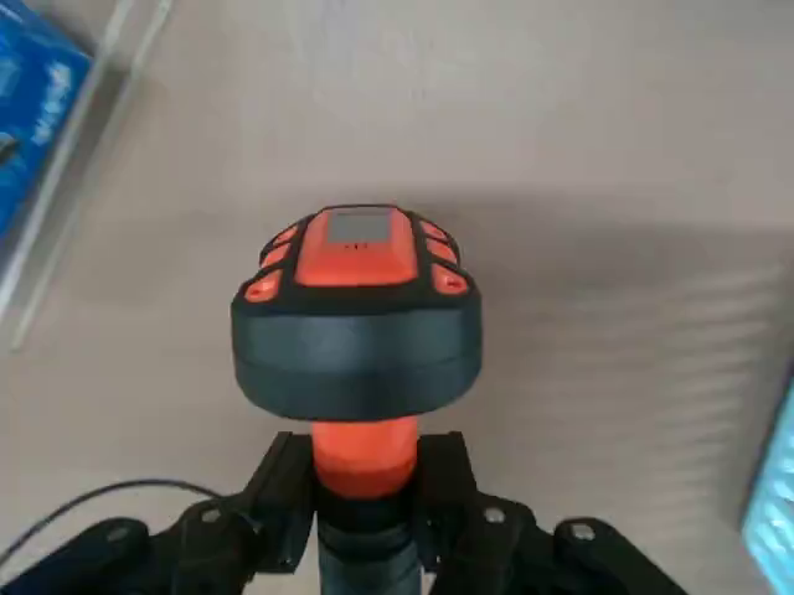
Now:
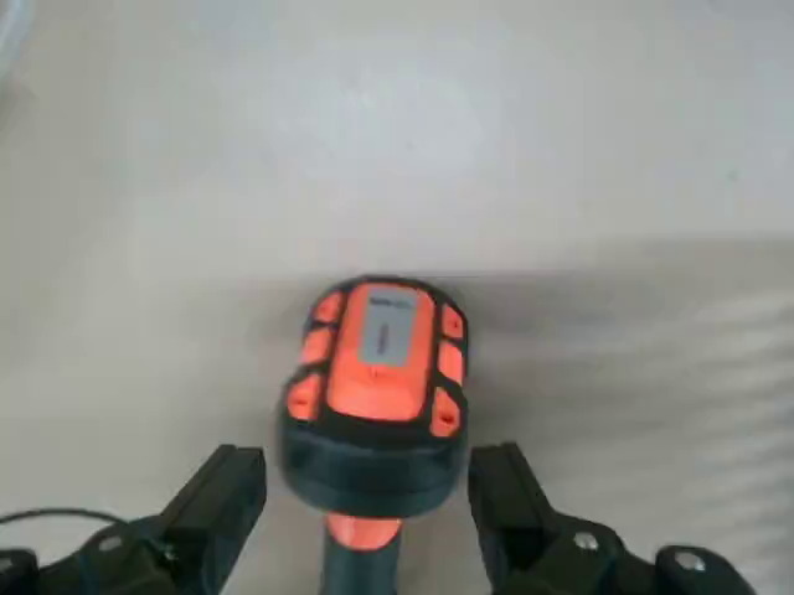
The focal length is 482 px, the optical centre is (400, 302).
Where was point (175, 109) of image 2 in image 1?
[276, 103]
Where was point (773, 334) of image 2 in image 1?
[738, 301]
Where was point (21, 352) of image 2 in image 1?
[151, 289]
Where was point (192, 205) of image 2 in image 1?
[287, 180]
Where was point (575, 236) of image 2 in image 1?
[589, 218]
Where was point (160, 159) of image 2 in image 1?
[262, 143]
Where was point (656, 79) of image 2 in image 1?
[669, 94]
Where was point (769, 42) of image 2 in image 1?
[766, 66]
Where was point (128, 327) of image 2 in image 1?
[233, 274]
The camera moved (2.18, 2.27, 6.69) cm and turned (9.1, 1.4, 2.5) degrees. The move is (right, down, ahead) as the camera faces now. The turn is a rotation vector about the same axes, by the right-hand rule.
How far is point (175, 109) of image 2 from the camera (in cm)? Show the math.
In image 1: (276, 103)
Lens distortion: small
Corrected for the turn = (276, 103) rotated by (-9.1, -1.4, -2.5) degrees = (263, 192)
Parallax in x = 263 - 175 = 88 px
Pixels from centre = 263 - 400 = -137 px
Depth = (focal length × move right - pixels from centre × move ahead) / parallax = (482 × 2.18 - (-137) × 6.69) / 88 = (1050.76 - (-916.53)) / 88 = 1967.29 / 88 = 22.4 cm
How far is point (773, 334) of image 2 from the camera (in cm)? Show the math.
In image 1: (738, 301)
Lens distortion: small
Corrected for the turn = (738, 301) rotated by (-9.1, -1.4, -2.5) degrees = (725, 363)
Parallax in x = 725 - 773 = -48 px
Pixels from centre = 725 - 400 = 325 px
Depth = (focal length × move right - pixels from centre × move ahead) / parallax = (482 × 2.18 - 325 × 6.69) / (-48) = (1050.76 - 2174.25) / (-48) = -1123.49 / (-48) = 23.4 cm
